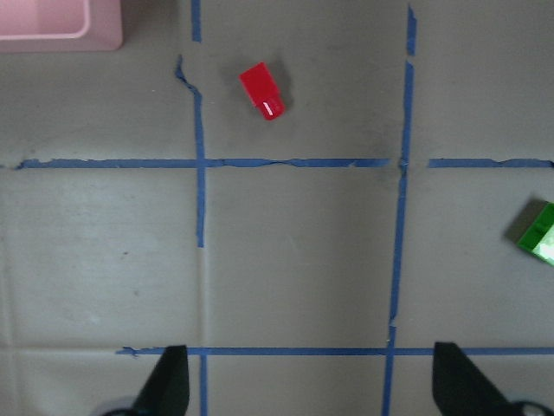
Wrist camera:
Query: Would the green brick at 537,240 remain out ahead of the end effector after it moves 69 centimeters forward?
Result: nope
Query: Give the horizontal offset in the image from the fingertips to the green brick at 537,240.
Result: Probably 28.8 centimeters right.
